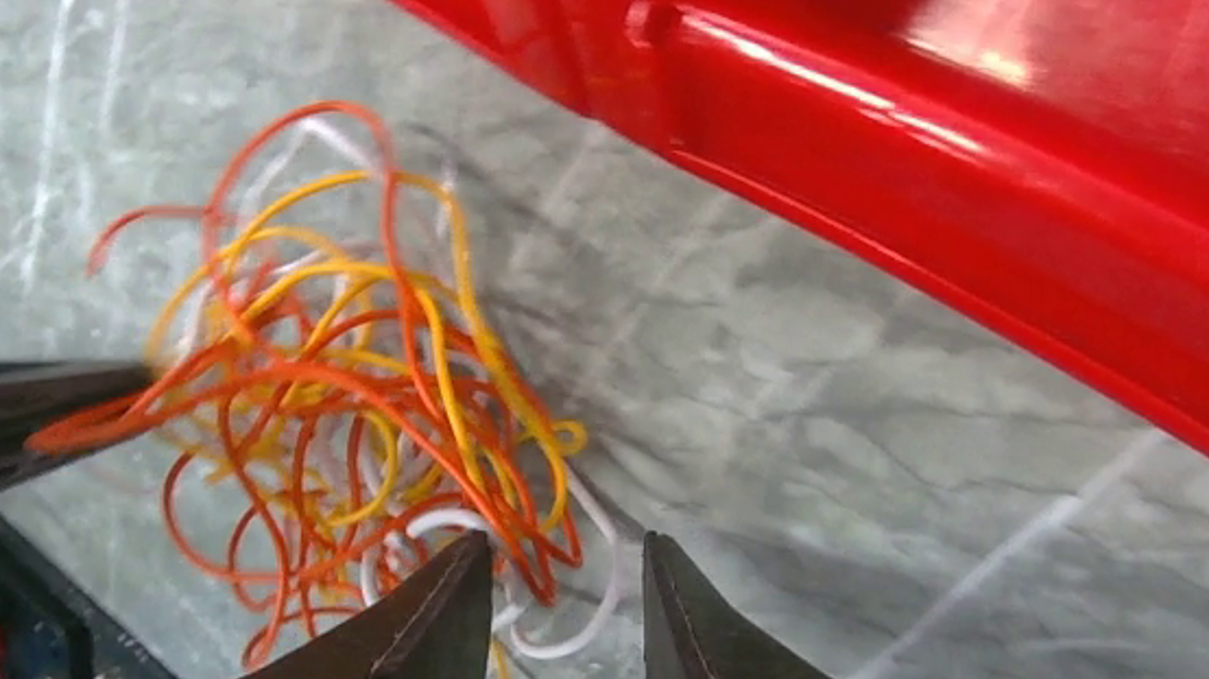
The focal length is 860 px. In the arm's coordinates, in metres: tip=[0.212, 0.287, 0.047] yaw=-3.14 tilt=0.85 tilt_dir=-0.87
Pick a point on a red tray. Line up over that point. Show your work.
Red tray: at (1024, 116)
Where the gripper would land: (666, 503)
Error right in the picture: about 0.067 m
Error up in the picture: about 0.067 m
Picture right, in the arm's axes = (cos(yaw), sin(yaw)) = (cos(-3.14), sin(-3.14)) = (-1.000, -0.002)
Picture up, in the arm's axes = (-sin(yaw), cos(yaw)) = (0.002, -1.000)
Move = error right * picture right + error up * picture up = 0.067 * (-1.000, -0.002) + 0.067 * (0.002, -1.000) = (-0.067, -0.067) m
Goal = tip + move = (0.212, 0.287) + (-0.067, -0.067) = (0.145, 0.220) m
Length of the move = sqrt((-0.067)^2 + (-0.067)^2) = 0.095 m
Lined up to begin with (within 0.02 m)? 0.095 >= 0.02, so no
